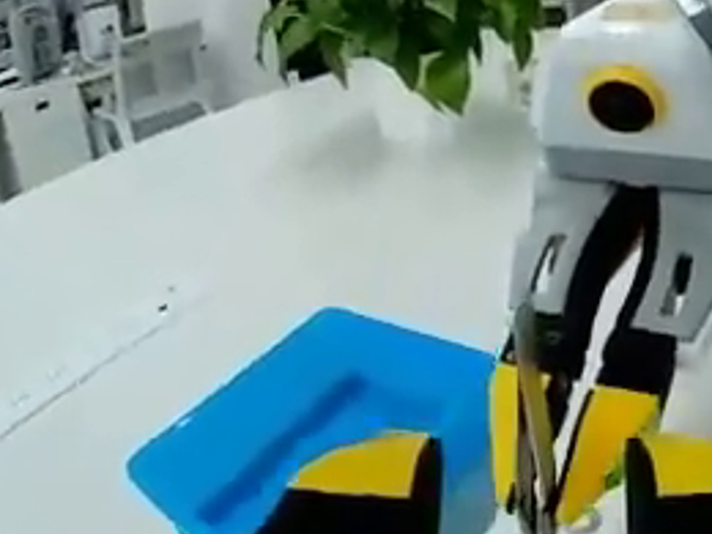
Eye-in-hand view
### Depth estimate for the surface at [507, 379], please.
In camera coordinates, the surface at [507, 379] has a depth of 18.3 cm.

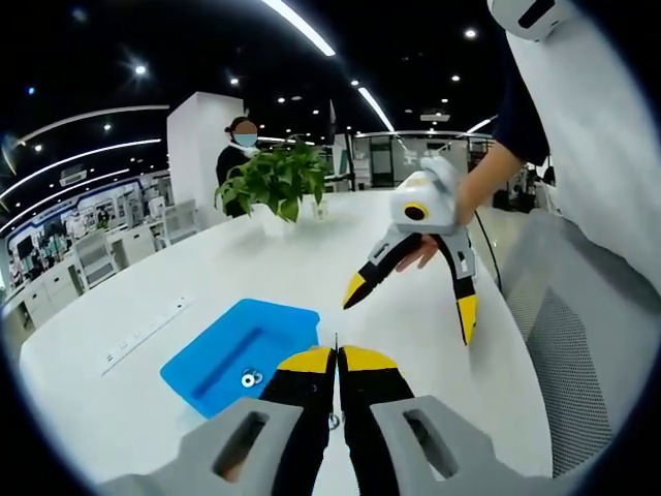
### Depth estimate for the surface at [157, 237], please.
In camera coordinates, the surface at [157, 237] has a depth of 194.3 cm.

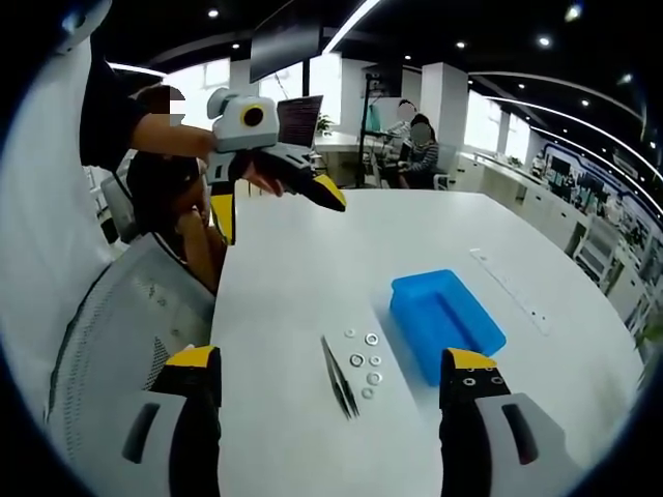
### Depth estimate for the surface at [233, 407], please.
In camera coordinates, the surface at [233, 407] has a depth of 18.9 cm.

